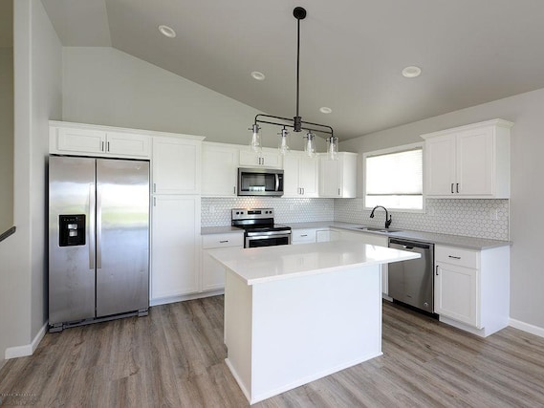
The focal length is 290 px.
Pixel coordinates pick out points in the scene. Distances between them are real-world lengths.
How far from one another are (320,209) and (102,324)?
3.85m

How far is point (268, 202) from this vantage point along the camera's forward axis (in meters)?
5.04

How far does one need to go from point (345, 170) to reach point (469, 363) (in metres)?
3.27

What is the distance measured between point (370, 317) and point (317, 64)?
269 centimetres

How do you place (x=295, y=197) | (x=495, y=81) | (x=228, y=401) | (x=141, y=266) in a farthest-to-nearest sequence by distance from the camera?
(x=295, y=197)
(x=141, y=266)
(x=495, y=81)
(x=228, y=401)

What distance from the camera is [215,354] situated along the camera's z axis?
2.63 meters

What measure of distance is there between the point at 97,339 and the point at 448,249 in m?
3.74

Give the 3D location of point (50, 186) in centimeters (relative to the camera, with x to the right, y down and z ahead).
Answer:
(-223, -17, 305)

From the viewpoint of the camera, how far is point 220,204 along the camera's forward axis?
4616mm

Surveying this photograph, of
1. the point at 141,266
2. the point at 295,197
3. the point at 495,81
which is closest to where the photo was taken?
the point at 495,81

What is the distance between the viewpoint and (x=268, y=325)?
81.3 inches

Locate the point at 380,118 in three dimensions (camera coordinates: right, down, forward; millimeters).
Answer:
(1574, -1239, 4119)

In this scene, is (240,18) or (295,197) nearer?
(240,18)

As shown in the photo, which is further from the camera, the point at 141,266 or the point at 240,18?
the point at 141,266

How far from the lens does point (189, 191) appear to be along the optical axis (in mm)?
3901

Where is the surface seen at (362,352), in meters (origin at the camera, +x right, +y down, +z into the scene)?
(0.79, 1.29, 2.50)

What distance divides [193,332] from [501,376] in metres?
2.75

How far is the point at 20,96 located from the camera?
271 centimetres

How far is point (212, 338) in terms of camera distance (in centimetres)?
292

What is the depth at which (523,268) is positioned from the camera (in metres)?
2.98

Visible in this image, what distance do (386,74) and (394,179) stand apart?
5.95 ft

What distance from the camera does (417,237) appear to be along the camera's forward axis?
3.46 meters

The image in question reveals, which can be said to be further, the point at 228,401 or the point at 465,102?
the point at 465,102
